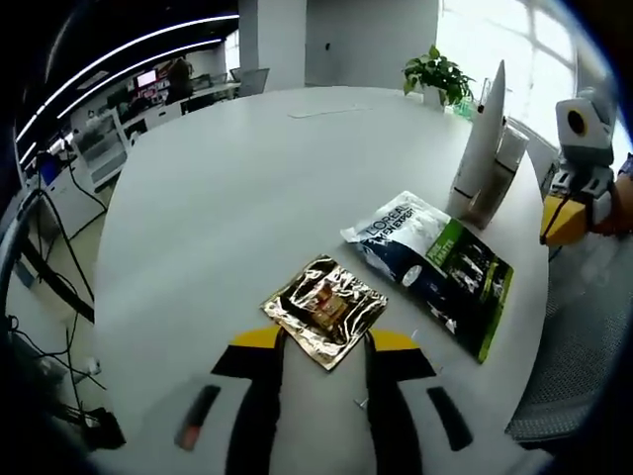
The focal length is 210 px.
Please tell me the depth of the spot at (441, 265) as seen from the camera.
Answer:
15.4 centimeters.
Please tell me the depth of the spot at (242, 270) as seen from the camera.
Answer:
15.3 centimeters.
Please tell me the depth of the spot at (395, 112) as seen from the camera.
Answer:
57.1 centimeters.
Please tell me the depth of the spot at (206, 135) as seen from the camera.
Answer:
39.2 centimeters.
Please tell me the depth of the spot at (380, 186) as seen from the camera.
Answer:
23.6 centimeters.
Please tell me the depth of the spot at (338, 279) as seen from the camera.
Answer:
14.8 centimeters.
